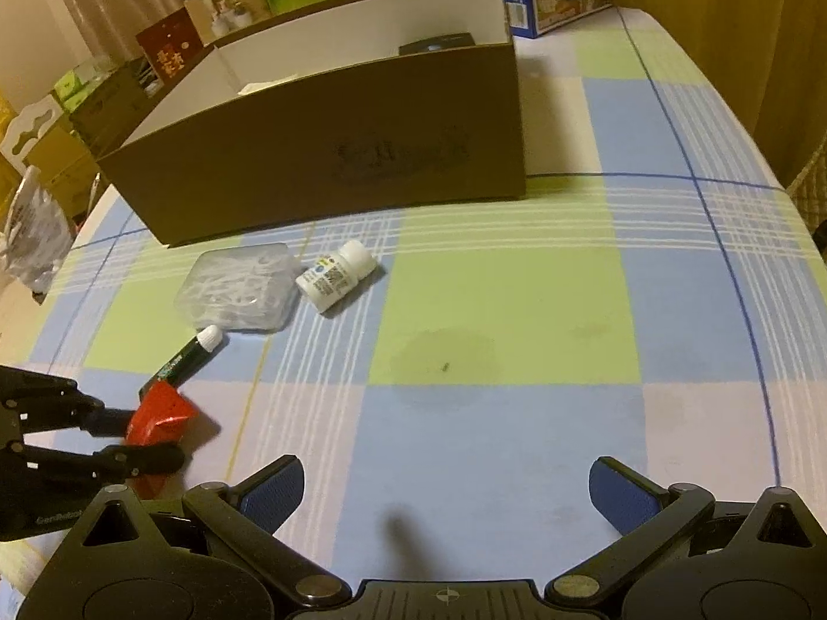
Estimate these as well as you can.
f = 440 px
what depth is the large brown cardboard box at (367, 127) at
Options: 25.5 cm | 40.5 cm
25.5 cm
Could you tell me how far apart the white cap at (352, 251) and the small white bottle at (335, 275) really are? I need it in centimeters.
2.0 cm
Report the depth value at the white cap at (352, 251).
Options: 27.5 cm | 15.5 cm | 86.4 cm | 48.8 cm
27.5 cm
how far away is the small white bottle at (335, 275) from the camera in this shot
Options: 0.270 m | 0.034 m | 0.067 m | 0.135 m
0.270 m
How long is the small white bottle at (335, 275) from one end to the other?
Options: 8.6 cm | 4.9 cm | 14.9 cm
4.9 cm
